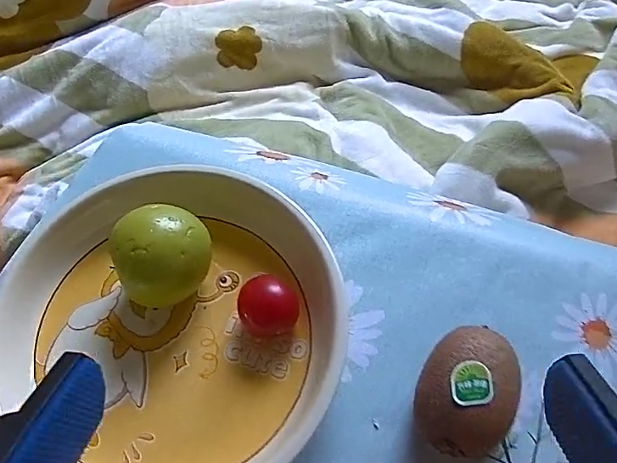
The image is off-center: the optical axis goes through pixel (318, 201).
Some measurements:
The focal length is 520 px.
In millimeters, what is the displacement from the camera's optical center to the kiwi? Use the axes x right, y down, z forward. [65, 78, 214]
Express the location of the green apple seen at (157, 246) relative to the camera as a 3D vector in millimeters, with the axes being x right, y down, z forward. [-80, 17, 248]
